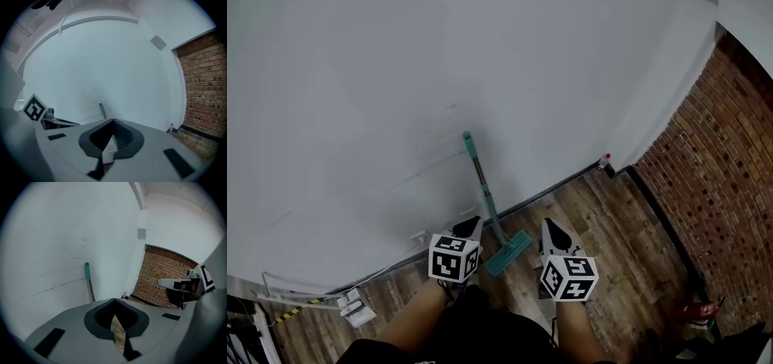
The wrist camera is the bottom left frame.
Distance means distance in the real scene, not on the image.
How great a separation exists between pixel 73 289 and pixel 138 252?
1.112 meters

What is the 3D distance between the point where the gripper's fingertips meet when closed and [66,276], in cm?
23.3

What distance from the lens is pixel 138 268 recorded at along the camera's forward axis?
1.045m

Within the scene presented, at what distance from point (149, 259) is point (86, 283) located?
48.78 inches

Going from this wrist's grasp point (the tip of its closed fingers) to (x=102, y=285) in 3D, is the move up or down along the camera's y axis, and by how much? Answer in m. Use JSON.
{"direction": "down", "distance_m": 0.056}

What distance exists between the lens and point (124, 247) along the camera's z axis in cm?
55.3

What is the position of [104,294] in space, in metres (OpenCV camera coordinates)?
(-0.100, 0.223, 0.511)

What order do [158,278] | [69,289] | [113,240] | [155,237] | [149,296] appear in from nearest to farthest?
[69,289], [113,240], [155,237], [158,278], [149,296]

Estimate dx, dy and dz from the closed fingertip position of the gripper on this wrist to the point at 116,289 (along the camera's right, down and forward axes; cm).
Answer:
(3.4, 19.0, 65.7)

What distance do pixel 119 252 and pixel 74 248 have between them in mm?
401

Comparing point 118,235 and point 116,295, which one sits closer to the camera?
point 118,235

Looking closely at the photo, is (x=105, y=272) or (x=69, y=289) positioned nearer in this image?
(x=69, y=289)

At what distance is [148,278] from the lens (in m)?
1.113

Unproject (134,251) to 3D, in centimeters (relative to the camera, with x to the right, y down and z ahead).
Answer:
(36.6, -38.4, 91.9)

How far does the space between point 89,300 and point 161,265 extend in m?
1.367

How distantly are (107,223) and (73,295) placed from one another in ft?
1.522

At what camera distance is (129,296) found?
1.379 m

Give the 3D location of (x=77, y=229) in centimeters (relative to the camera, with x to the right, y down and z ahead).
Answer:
(-15.3, -17.7, 16.0)

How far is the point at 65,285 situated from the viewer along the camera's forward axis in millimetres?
190

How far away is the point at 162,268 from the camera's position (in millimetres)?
906

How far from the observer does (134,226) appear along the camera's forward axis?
61.2cm

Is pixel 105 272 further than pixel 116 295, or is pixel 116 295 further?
pixel 116 295

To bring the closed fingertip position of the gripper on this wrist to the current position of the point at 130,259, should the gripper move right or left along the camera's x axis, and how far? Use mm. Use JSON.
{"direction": "right", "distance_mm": 269}

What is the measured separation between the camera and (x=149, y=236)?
78.3 cm

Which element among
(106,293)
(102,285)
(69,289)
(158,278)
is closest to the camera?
(69,289)

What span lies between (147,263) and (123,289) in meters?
0.799

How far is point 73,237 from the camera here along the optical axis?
163 mm
